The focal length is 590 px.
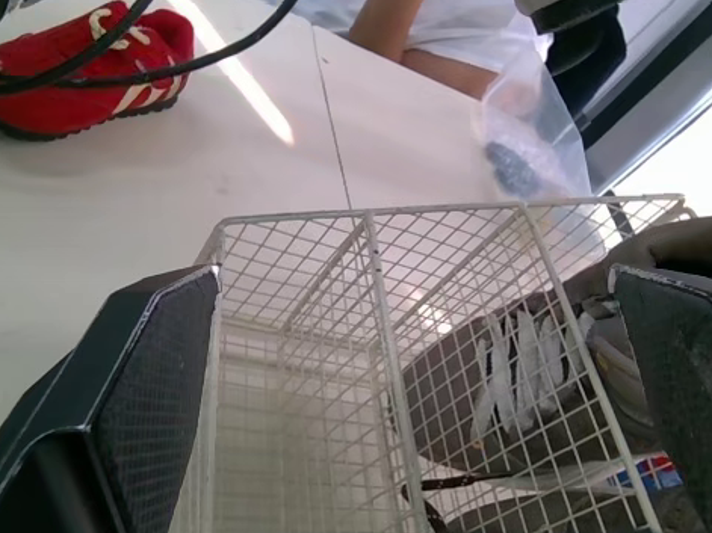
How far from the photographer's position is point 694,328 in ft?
0.244

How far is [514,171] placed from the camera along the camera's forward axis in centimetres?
70.4

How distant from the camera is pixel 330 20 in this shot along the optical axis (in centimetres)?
86.9

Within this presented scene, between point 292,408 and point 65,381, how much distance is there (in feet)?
1.019

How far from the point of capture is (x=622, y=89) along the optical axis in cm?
105.0

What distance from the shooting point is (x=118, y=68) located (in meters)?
0.393

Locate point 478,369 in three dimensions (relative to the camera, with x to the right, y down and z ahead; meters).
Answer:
(0.064, 0.054, 0.304)

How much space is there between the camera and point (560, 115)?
681 mm

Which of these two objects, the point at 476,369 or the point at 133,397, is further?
the point at 476,369

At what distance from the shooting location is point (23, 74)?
360 millimetres

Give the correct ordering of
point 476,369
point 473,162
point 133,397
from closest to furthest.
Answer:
point 133,397 → point 476,369 → point 473,162

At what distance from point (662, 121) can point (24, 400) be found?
1231mm

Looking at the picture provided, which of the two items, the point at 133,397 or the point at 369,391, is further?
the point at 369,391

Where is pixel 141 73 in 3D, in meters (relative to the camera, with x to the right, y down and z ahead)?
(-0.145, -0.130, 0.397)

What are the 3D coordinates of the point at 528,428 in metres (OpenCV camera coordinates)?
(0.080, 0.075, 0.266)

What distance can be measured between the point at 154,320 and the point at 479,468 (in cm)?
25.3

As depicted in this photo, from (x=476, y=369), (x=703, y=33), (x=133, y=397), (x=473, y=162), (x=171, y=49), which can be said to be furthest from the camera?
(x=703, y=33)

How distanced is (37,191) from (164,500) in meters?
0.340

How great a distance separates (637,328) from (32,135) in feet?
1.263

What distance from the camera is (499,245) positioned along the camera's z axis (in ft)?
1.006

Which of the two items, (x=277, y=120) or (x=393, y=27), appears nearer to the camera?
(x=277, y=120)

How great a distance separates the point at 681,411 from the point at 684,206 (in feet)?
0.870

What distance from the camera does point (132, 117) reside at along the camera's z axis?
1.424ft
